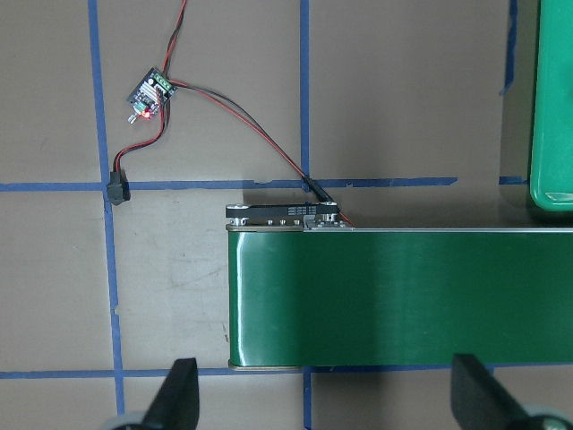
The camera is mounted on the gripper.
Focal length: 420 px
To center the black connector seen at (118, 187) on the tool axis, the gripper moves 8.3 in left and 2.1 in up.
Moving straight along its axis, the tool tip reaches the level of the black connector seen at (118, 187) after 12.9 in.
